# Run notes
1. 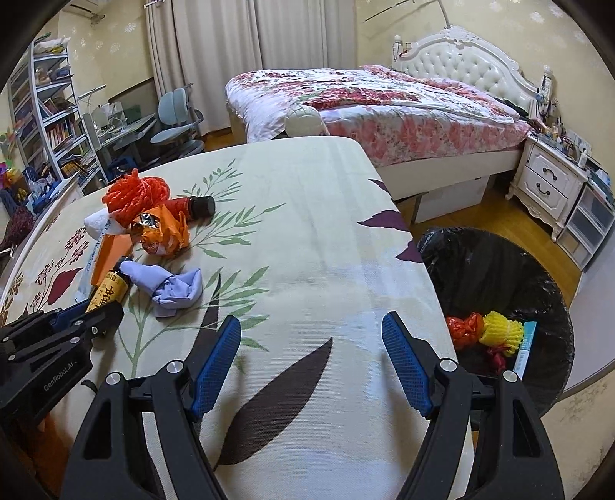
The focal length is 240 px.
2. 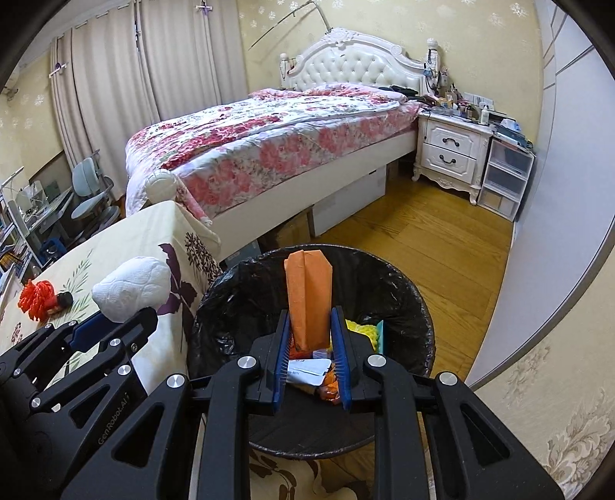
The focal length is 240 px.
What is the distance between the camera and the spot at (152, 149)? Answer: It's 33.2 inches away.
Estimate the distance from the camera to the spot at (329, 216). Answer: Maybe 48.0 inches.
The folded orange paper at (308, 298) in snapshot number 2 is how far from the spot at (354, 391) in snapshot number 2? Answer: 2.1 inches
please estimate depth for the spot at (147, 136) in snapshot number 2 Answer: Estimated at 51.9 inches.
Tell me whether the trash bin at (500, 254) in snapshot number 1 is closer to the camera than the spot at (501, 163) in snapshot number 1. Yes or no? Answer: Yes.
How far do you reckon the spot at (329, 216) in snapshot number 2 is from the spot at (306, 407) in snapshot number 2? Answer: Close to 42.0 inches.
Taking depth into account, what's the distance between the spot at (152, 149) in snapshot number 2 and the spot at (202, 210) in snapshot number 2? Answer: Looks like 24.6 inches.
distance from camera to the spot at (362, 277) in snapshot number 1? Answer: 6.2 inches or so.
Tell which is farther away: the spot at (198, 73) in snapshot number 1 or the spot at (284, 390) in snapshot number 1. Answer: Farther: the spot at (198, 73) in snapshot number 1
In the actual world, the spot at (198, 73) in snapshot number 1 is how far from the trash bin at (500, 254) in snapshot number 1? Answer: Around 115.8 inches, point to point.
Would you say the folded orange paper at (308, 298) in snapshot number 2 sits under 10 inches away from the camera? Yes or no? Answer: Yes.
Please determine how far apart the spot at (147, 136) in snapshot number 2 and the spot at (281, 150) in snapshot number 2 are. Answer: They're about 55.5 inches apart.
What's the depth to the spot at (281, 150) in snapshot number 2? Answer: Around 30.1 inches.
